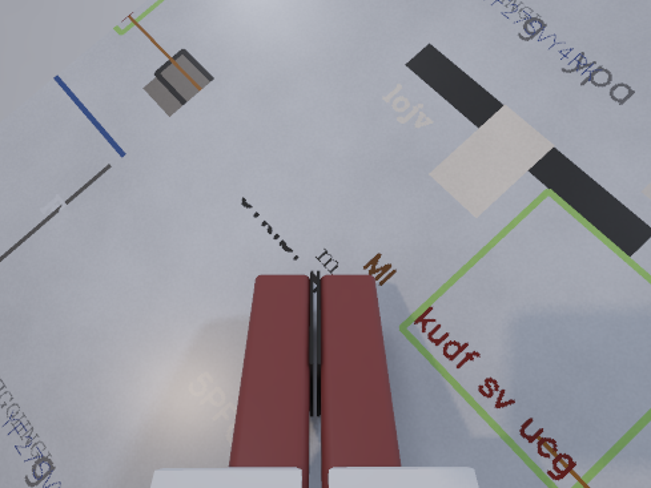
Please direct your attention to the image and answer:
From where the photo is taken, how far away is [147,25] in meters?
0.172

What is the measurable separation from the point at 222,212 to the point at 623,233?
0.109 metres

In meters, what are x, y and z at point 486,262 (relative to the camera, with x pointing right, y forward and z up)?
(0.043, 0.138, -0.005)

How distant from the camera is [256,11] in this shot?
16.8cm

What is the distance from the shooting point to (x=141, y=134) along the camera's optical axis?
0.161 meters

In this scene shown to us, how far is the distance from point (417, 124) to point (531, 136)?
0.032 meters

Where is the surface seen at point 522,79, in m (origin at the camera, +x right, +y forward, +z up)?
(0.057, 0.151, 0.047)

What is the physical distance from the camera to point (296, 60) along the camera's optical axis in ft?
0.530

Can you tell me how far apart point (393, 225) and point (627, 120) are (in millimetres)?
70

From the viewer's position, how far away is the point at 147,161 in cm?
15.9

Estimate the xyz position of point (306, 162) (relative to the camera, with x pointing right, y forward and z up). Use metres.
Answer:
(-0.005, 0.152, 0.024)

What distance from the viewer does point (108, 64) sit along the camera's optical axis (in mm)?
170

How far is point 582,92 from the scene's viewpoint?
14.7 centimetres

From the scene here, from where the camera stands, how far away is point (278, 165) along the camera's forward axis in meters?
0.153

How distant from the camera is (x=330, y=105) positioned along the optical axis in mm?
156
